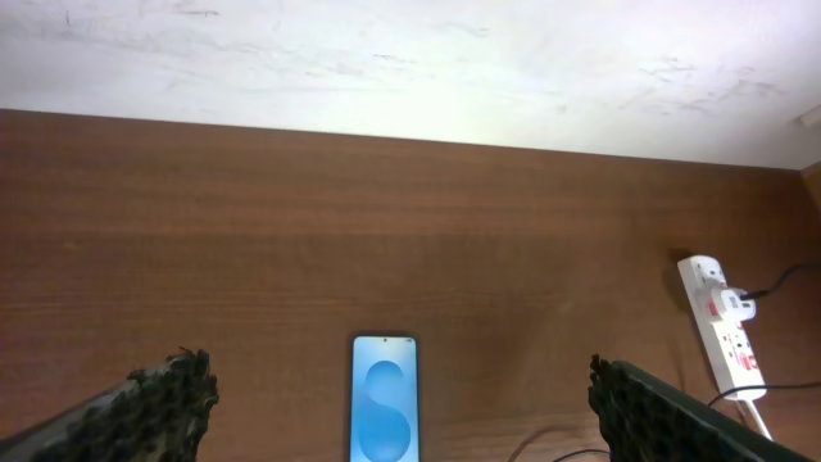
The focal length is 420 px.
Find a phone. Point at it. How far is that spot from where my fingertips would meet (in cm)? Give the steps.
Where the fingertips would meet: pixel (406, 379), depth ≈ 9.5 cm
Phone: pixel (382, 377), depth ≈ 46.0 cm
Forward = object depth − fingertip depth = 46.0 − 9.5 = 36.5 cm
Right of the fingertips ≈ -3.0 cm
Down from the fingertips ≈ 12.8 cm
Total distance = √(forward² + right² + down²) = √(36.5² + (-3.0)² + 12.8²) = 38.8 cm
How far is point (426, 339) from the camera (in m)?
0.500
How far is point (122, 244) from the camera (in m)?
0.448
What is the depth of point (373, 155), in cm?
58.2
